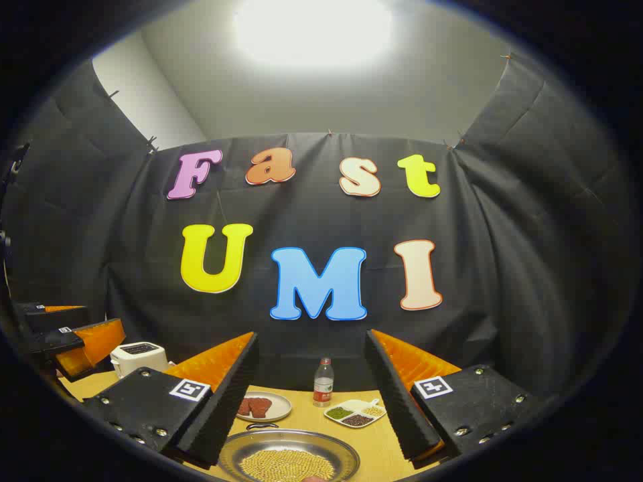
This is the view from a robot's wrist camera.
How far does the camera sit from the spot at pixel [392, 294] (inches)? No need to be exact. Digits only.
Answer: 28
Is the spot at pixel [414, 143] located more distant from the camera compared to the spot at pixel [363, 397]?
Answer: yes
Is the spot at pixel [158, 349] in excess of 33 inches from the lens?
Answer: no
